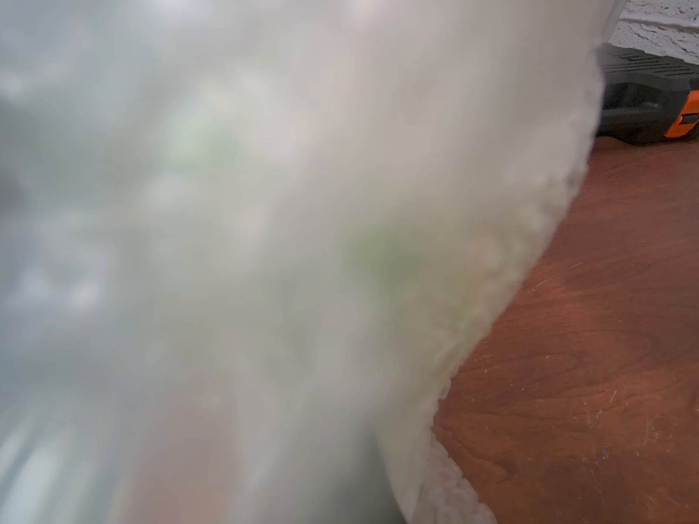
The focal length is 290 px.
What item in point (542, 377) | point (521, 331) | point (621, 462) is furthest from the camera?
point (521, 331)

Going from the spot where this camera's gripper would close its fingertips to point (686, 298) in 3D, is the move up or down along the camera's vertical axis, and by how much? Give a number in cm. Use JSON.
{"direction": "up", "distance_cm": 2.6}

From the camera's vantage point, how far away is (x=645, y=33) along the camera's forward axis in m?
0.533

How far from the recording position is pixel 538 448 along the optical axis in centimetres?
15.1

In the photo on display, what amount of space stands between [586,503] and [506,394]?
0.164 ft

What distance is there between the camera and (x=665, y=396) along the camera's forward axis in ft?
0.538

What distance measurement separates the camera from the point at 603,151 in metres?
0.352

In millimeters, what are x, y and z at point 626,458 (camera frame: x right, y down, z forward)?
(136, 90, 146)

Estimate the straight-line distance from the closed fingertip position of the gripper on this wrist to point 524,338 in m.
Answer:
0.150

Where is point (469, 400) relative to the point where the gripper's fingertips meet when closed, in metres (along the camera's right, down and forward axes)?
(0.068, 0.025, 0.073)

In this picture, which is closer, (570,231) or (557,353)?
(557,353)

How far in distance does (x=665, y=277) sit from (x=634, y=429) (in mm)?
129

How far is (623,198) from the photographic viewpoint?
11.40 inches

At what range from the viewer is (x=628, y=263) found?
0.231 meters

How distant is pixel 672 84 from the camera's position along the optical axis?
0.334 meters

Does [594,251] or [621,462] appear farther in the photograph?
[594,251]

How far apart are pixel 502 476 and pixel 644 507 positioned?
2.32 inches

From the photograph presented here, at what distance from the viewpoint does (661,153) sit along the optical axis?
34.1 centimetres

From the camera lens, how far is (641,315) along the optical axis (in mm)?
199

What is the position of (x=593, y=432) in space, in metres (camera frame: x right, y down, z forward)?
(0.126, 0.083, 0.154)

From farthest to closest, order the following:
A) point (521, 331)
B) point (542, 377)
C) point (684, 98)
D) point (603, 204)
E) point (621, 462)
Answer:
point (684, 98)
point (603, 204)
point (521, 331)
point (542, 377)
point (621, 462)

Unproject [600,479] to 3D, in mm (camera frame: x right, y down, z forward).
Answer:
(119, 96, 141)

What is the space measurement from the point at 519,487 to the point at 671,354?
0.426ft

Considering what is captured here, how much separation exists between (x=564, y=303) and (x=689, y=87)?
344mm

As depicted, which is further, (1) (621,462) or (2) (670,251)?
(2) (670,251)

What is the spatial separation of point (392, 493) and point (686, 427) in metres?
0.171
